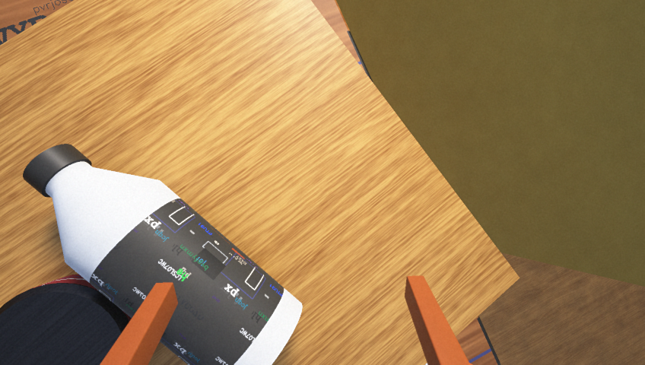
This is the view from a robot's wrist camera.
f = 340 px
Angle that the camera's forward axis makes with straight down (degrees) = 8°
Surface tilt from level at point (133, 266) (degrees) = 1°
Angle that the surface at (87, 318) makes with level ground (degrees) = 0°
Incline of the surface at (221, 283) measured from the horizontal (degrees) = 35°
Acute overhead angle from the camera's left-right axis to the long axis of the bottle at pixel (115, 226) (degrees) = 42°
